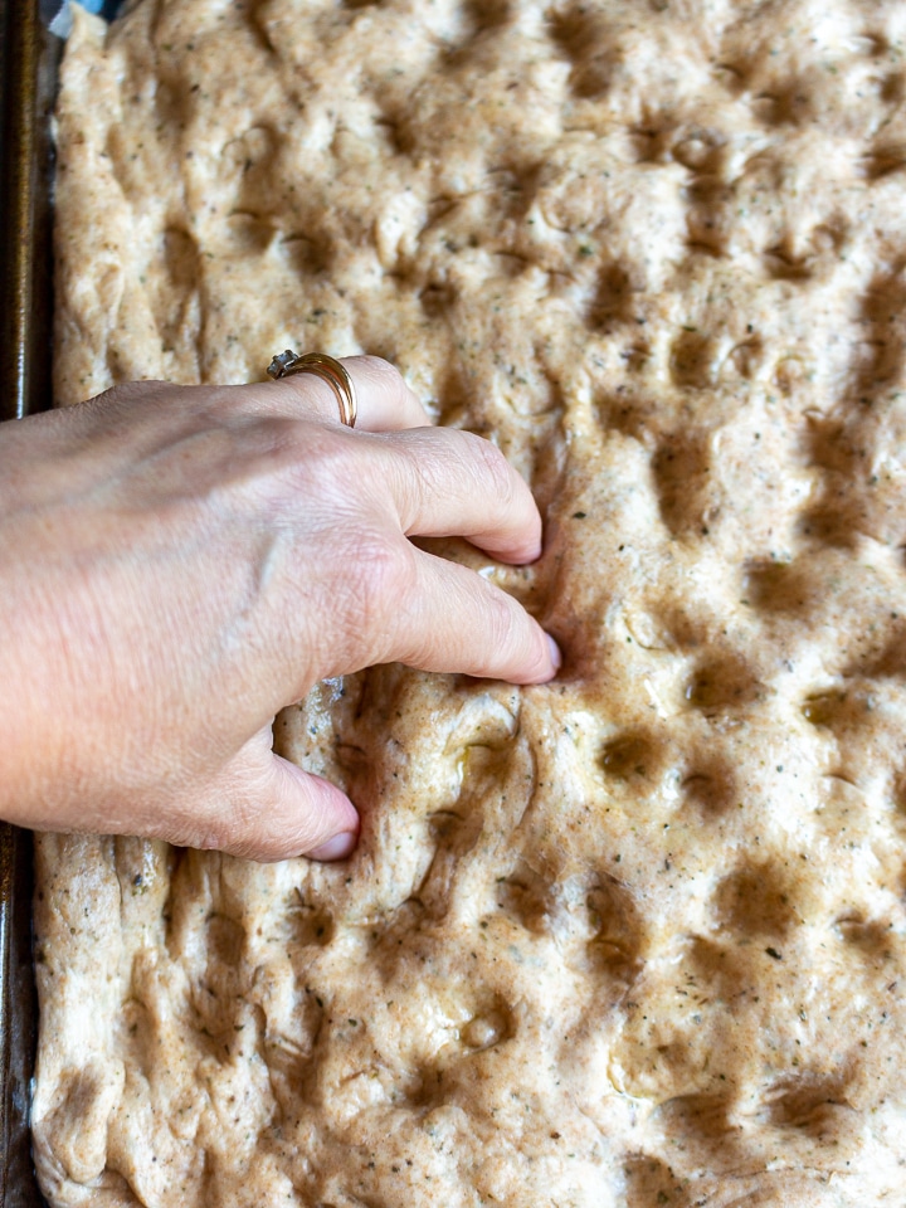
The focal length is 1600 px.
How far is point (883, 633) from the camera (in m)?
0.28
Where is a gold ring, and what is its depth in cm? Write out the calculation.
Location: (324, 374)
Endpoints: (281, 352), (357, 405)
Span in pixels = √((357 − 281)² + (405 − 352)²) = 93 px
Actual span ≈ 1.6 cm
Depth = focal length × actual span / span in pixels = 1600 × 1.6 / 93 = 27.5 cm
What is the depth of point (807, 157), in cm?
31.0
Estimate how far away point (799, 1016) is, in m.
0.27
